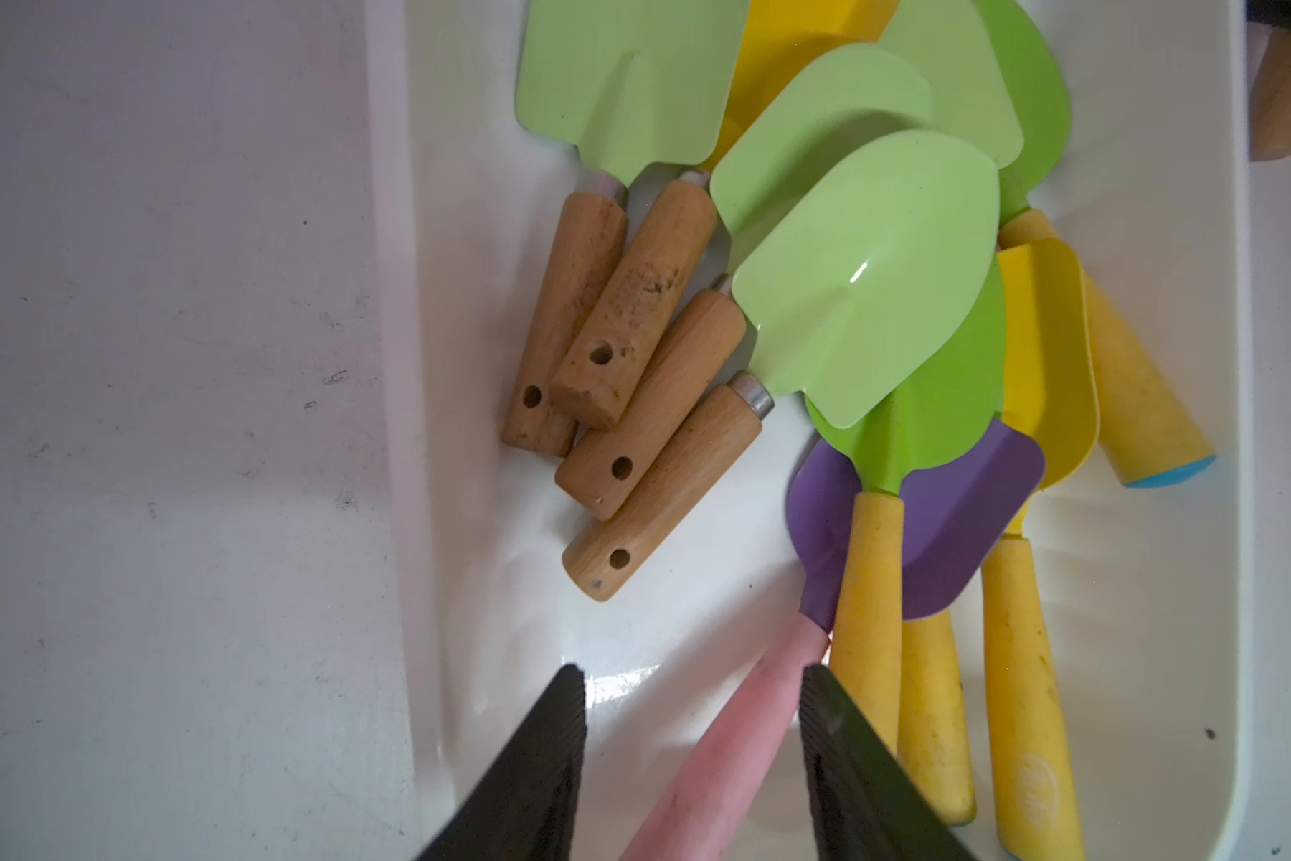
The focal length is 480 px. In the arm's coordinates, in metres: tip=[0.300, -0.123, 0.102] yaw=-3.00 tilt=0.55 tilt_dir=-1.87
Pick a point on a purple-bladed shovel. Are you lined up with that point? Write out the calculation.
Purple-bladed shovel: pixel (960, 522)
Where the gripper would land: (633, 576)
Gap right in the image ≈ 0.120 m
Gap up in the image ≈ 0.017 m
Image right, in the arm's axes = (cos(yaw), sin(yaw)) = (cos(-3.00), sin(-3.00)) = (-0.990, -0.141)
Image up, in the arm's axes = (-sin(yaw), cos(yaw)) = (0.141, -0.990)
Move = gap right · image right + gap up · image up = 0.120 · (-0.990, -0.141) + 0.017 · (0.141, -0.990) = (-0.116, -0.034) m
Target = tip + move = (0.300, -0.123) + (-0.116, -0.034) = (0.184, -0.157) m
Distance to move = √((-0.116)² + (-0.034)²) = 0.121 m
Lined up (within 0.02 m)? 0.121 ≥ 0.02, so no
